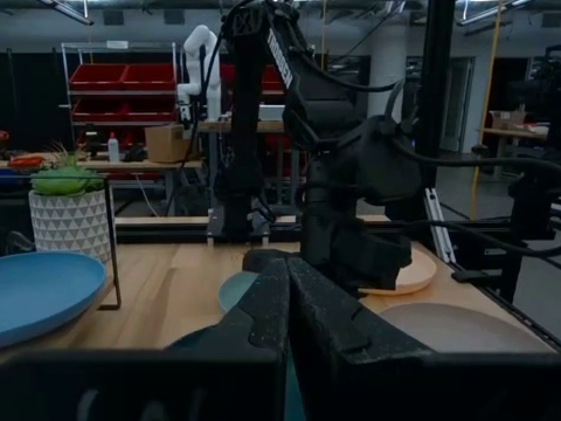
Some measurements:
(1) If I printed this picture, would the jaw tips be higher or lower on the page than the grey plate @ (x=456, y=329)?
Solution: Higher
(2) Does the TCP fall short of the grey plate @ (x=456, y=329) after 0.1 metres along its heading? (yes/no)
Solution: Yes
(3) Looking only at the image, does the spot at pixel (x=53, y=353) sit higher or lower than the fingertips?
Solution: Lower
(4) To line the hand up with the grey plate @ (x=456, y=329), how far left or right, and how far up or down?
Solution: Right: 0.237 metres, then down: 0.239 metres
